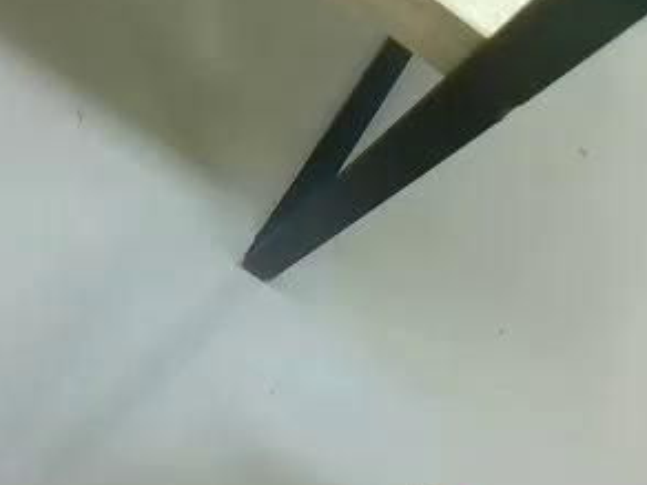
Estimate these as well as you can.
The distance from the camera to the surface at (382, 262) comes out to 278 millimetres.
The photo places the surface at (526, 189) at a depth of 303 millimetres.
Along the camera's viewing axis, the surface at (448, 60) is 128 millimetres out.
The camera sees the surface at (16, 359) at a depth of 234 millimetres.
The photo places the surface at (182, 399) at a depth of 247 millimetres.
